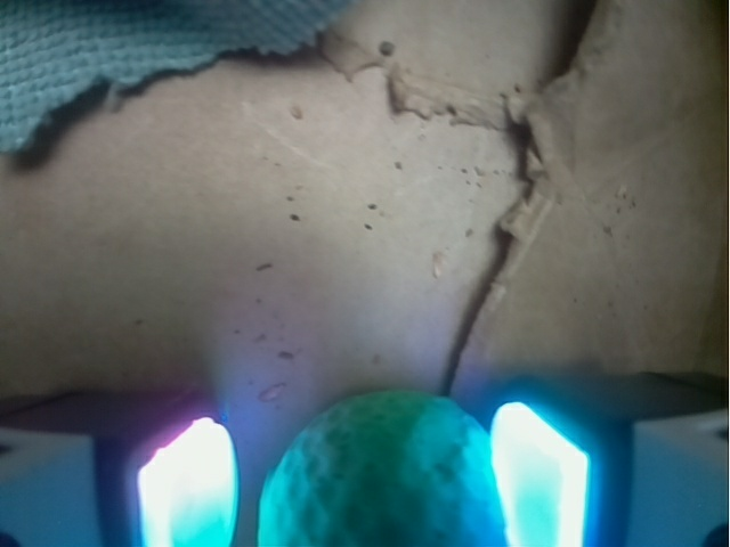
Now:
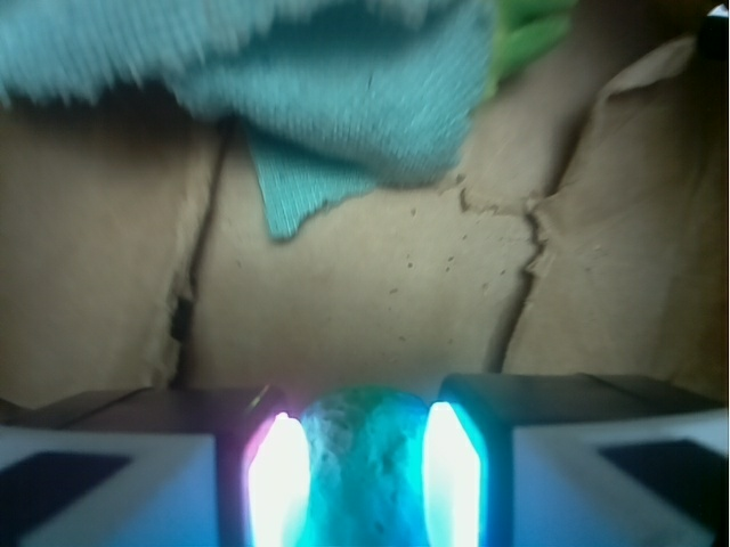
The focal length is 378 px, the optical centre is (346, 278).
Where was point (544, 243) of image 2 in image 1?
[536, 179]
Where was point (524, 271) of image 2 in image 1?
[499, 230]
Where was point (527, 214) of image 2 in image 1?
[512, 124]
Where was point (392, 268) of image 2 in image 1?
[256, 221]
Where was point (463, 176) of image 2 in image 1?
[392, 46]
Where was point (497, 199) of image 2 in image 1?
[457, 95]
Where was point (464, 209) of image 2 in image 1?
[396, 110]
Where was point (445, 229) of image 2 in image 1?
[360, 148]
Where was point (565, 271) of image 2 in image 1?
[571, 232]
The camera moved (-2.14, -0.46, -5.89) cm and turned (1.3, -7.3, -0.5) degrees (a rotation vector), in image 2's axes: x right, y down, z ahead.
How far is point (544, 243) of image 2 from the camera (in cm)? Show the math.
Match in image 1: (536, 179)
Lens distortion: small
With the camera's turn undone = (536, 179) rotated by (-1.3, 7.3, 0.5) degrees = (600, 183)
Parallax in y = 183 - 243 = -60 px
Pixels from centre = 183 - 278 = -95 px
Depth = (focal length * move down - pixels from centre * move ahead) / parallax = (378 * (-0.46) - (-95) * (-5.89)) / (-60) = (-173.88 - 559.55) / (-60) = -733.43 / (-60) = 12.2 cm
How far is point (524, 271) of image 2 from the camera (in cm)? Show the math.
Match in image 1: (499, 230)
Lens distortion: small
With the camera's turn undone = (499, 230) rotated by (-1.3, 7.3, 0.5) degrees = (558, 238)
Parallax in x = 558 - 524 = 34 px
Pixels from centre = 558 - 346 = 212 px
Depth = (focal length * move right - pixels from centre * move ahead) / parallax = (378 * (-2.14) - 212 * (-5.89)) / 34 = (-808.92 - (-1248.68)) / 34 = 439.76 / 34 = 12.9 cm
